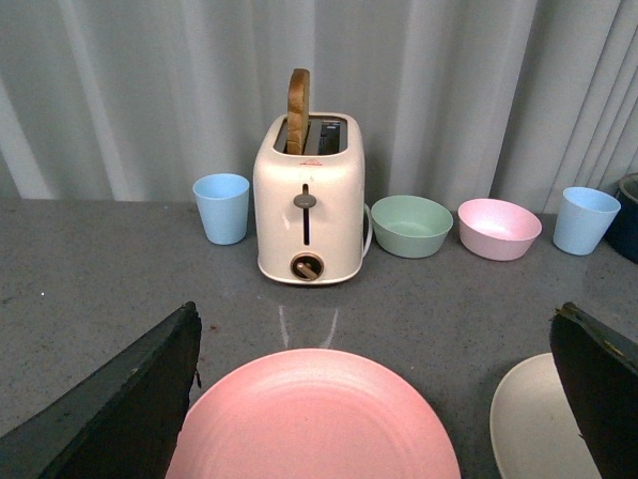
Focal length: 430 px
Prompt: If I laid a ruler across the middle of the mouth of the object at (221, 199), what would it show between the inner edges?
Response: 0.071 m

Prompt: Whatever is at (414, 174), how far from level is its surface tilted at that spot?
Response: 86°

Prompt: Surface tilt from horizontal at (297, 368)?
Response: 46°

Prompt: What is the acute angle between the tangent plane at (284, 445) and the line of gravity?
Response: 88°

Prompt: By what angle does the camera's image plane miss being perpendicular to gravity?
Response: 57°

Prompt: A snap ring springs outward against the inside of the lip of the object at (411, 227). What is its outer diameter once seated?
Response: 0.118 m

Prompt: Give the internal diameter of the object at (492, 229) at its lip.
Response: 0.110 m

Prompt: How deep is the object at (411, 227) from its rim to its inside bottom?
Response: 0.039 m

